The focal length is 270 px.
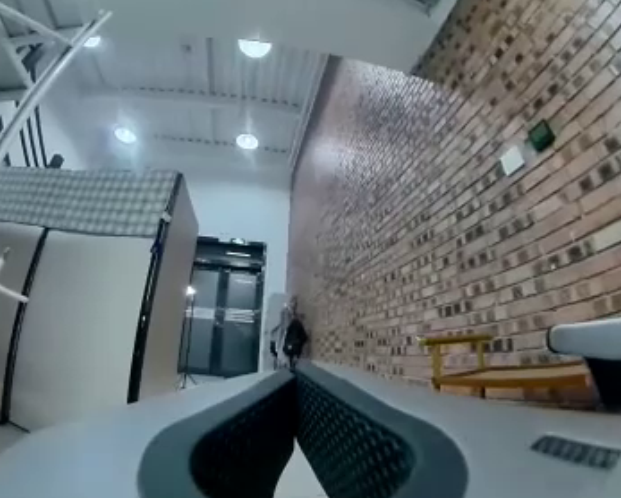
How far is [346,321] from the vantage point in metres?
2.50

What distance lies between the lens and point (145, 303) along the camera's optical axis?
1.34 metres

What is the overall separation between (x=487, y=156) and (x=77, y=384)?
2.35 m

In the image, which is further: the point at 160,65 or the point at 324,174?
the point at 160,65

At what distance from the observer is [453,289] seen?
4.033 ft

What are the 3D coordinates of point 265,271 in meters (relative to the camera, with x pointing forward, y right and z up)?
(6.275, -1.047, -0.533)

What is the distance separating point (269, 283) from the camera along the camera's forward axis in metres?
6.20

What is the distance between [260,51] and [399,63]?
3007 millimetres

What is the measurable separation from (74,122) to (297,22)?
6.25 meters

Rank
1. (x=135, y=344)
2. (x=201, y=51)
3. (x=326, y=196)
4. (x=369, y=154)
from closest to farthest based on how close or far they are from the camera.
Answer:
(x=135, y=344) < (x=369, y=154) < (x=326, y=196) < (x=201, y=51)

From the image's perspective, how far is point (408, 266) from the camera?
63.76 inches

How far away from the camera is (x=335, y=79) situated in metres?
3.64

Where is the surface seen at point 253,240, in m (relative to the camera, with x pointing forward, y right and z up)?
(6.440, -1.387, 0.191)

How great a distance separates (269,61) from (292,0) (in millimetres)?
4199

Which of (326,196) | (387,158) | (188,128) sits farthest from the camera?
(188,128)

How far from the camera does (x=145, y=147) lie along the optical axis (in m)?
6.48

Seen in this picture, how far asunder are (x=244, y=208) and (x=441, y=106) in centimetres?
585.1

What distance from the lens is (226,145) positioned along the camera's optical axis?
6.94m

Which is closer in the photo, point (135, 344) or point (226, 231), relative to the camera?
point (135, 344)

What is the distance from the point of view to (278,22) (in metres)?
1.35

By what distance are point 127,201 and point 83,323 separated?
0.80m

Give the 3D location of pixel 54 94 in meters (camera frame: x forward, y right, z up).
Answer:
(3.565, -5.102, 3.067)

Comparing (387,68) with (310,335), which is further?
(310,335)
